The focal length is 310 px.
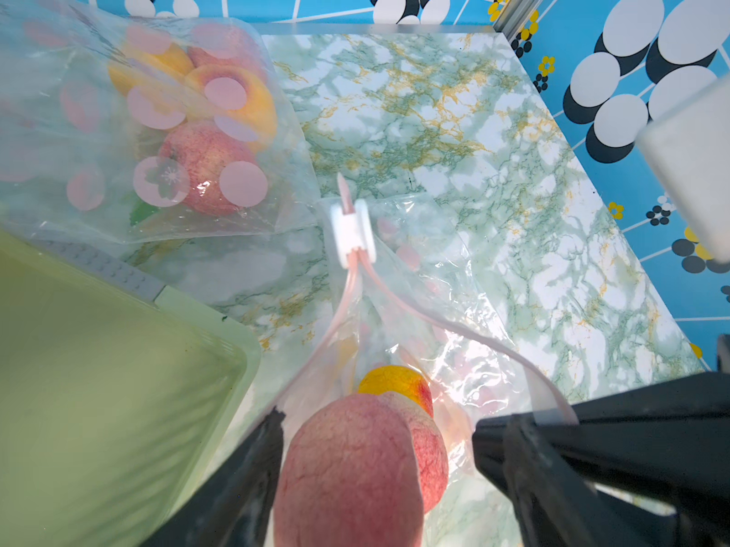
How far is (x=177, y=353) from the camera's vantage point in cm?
24.8

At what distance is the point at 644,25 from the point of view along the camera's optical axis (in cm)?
40.9

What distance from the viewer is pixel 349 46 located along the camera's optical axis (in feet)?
1.306

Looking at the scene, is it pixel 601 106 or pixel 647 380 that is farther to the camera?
pixel 601 106

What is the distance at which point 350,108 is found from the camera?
0.369 meters

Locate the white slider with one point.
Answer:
(351, 233)

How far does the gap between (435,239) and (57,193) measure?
306mm

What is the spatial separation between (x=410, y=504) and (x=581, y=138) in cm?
66.5

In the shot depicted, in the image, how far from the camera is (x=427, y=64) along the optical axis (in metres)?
0.440

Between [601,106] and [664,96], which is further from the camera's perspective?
[601,106]

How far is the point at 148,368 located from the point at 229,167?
0.504 ft

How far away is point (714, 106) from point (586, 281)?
450 mm

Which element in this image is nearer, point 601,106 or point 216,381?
point 216,381

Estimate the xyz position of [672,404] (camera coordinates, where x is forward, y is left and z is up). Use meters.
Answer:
(0.084, -0.089, -0.036)

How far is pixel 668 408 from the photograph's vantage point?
0.083 m

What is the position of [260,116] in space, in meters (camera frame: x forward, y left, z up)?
(0.228, 0.076, 0.109)

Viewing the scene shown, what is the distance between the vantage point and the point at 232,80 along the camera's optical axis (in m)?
0.230

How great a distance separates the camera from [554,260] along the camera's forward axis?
407 millimetres
